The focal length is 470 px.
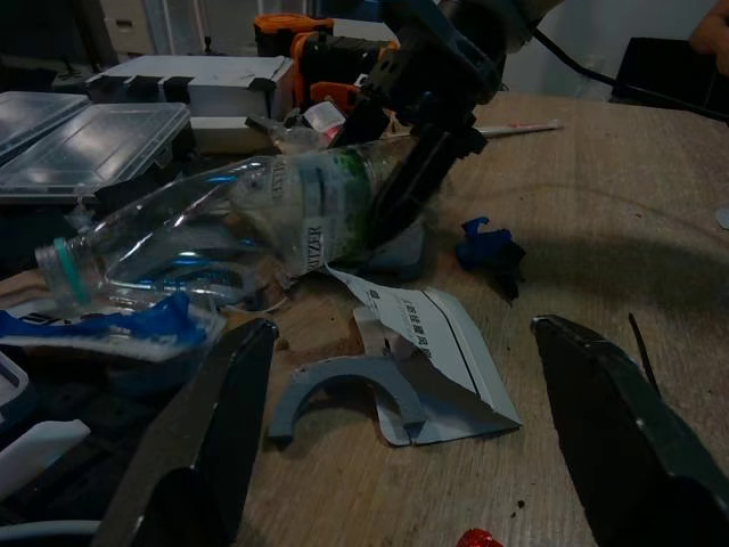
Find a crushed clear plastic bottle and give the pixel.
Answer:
[245, 222]

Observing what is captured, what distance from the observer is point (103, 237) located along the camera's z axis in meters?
0.231

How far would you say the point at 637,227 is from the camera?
0.323 meters

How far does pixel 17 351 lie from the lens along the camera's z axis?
0.183 metres

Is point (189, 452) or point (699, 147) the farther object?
point (699, 147)

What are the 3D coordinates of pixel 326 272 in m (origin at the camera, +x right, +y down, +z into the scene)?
(-0.025, 0.002, 0.276)

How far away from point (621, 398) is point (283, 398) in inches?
5.94

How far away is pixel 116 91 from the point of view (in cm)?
43.1

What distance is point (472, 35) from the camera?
0.249 metres

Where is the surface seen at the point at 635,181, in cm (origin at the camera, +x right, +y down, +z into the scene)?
(21.8, -7.2, 37.6)

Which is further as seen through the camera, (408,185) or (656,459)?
(408,185)

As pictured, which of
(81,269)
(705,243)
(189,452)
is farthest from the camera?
(705,243)

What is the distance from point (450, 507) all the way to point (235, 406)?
0.122m

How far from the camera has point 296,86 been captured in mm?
444

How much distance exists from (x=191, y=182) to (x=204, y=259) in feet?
0.132

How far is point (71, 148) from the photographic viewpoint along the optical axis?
0.332 meters

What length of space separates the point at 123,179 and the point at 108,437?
0.624ft

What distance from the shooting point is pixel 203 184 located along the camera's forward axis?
0.238 meters
